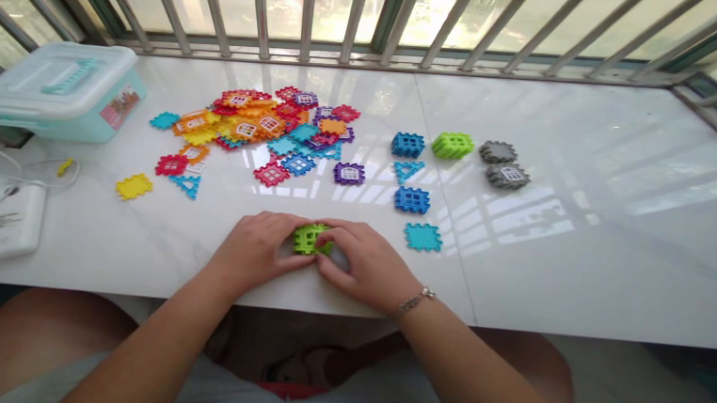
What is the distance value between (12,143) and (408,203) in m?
0.731

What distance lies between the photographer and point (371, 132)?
1087mm

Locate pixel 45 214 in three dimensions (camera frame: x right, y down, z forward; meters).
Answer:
(-0.483, 0.036, 0.375)

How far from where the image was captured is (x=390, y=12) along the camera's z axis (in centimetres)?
57.6

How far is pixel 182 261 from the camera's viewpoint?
0.395 metres

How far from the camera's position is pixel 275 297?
1.347 ft

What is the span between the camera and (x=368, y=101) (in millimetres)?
928

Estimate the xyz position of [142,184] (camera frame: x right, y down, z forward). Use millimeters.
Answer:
(-359, -30, 427)

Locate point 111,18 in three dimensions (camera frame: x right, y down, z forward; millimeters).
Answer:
(-598, -589, 511)

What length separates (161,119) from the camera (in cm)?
48.5

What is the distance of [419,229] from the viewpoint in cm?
50.2

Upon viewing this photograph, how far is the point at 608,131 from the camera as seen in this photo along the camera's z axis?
938mm

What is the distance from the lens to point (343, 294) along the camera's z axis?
16.03 inches

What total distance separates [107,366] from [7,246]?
26.8 centimetres

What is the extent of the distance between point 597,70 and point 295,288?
936 millimetres
